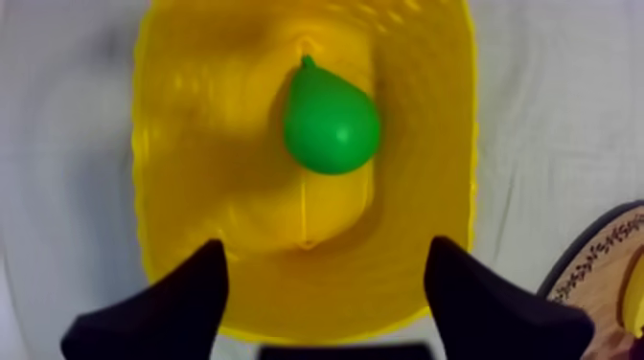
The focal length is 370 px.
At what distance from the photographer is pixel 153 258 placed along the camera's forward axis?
0.19 meters

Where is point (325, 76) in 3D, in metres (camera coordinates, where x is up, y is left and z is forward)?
(0.074, -0.003, 0.248)

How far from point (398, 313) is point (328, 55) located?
0.19m

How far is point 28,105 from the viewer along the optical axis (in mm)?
298

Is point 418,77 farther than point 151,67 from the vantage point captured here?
Yes

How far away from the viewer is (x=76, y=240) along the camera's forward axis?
313 mm

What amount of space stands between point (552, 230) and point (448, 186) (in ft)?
0.62

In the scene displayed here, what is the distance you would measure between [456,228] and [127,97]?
0.952ft

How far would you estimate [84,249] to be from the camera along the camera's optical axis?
0.31 m

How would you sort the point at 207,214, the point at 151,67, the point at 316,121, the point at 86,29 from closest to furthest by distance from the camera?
the point at 151,67
the point at 316,121
the point at 207,214
the point at 86,29

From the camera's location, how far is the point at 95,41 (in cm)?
29.1

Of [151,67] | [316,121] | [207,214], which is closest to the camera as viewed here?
[151,67]

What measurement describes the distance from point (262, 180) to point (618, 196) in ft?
1.23

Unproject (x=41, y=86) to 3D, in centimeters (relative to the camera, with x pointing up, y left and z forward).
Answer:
(10.1, 29.3, 29.6)

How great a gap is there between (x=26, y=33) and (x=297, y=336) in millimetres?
415

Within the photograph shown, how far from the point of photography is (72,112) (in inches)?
11.78

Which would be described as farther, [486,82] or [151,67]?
[486,82]

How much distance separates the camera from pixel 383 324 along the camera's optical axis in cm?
19.8

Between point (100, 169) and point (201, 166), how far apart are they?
0.14m

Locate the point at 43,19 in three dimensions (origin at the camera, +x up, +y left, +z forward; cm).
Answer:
(17.8, 30.1, 28.7)

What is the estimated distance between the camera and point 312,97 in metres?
0.23

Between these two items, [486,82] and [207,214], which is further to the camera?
[486,82]

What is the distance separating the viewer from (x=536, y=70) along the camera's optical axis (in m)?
0.30
